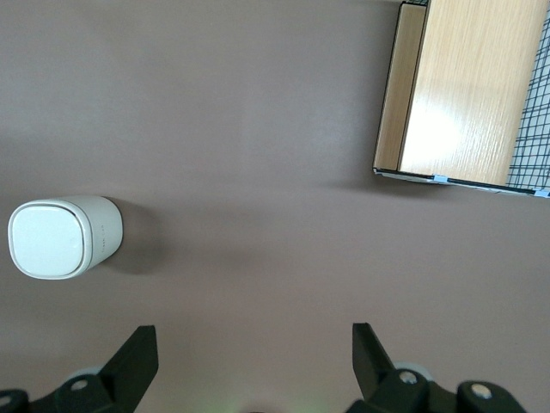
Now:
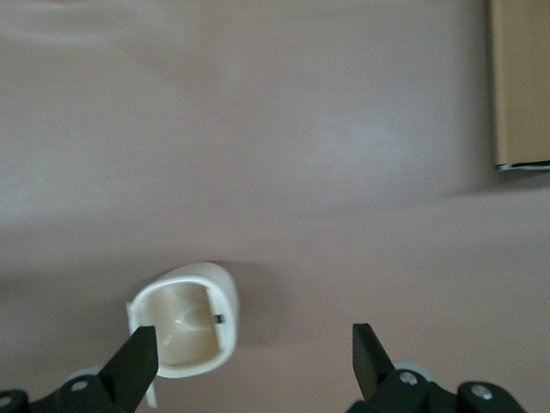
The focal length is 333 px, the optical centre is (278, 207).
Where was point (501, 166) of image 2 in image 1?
[374, 169]
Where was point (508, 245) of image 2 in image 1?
[368, 242]
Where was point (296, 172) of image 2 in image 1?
[191, 135]
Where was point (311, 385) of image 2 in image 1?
[173, 318]
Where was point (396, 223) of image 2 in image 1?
[271, 199]
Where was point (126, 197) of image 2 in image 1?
[43, 125]
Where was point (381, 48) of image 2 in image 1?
[289, 37]
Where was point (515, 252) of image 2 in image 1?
[373, 249]
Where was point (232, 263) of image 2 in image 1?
[123, 202]
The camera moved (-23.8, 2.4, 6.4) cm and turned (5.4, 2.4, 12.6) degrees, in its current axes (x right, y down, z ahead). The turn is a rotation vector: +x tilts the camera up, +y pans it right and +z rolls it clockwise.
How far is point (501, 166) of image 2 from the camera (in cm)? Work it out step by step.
In image 1: (374, 169)
Lens distortion: small
Without the rotation = (374, 169) rotated by (-5.4, -2.4, -12.6) degrees = (351, 182)
Shift in x = 351 - 501 = -150 px
Pixels from centre = 351 - 278 = 73 px
Depth = (focal length × move right - pixels from centre × move ahead) / shift = (333 × (-23.8) - 73 × 6.4) / (-150) = (-7925.4 - 467.2) / (-150) = -8392.6 / (-150) = 56.0 cm
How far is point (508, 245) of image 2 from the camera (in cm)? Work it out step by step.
In image 1: (368, 242)
Lens distortion: small
Without the rotation = (368, 242) rotated by (-5.4, -2.4, -12.6) degrees = (363, 254)
Shift in x = 363 - 508 = -145 px
Pixels from centre = 363 - 278 = 85 px
Depth = (focal length × move right - pixels from centre × move ahead) / shift = (333 × (-23.8) - 85 × 6.4) / (-145) = (-7925.4 - 544) / (-145) = -8469.4 / (-145) = 58.4 cm
